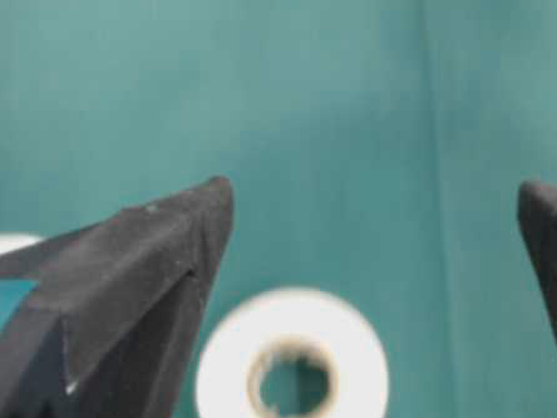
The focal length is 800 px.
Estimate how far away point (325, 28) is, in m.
0.407
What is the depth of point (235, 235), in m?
0.363
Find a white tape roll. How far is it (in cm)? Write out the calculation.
Pixel: (289, 321)
Edges: (199, 363), (385, 361)
Size in pixels = √((385 − 199)² + (363 − 361)²) = 186 px
Actual size ≈ 7.6 cm
Depth = focal length × actual size / size in pixels = 800 × 7.6 / 186 = 32.7 cm
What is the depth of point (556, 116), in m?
0.391
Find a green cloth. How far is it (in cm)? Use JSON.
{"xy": [428, 39], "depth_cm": 40.6}
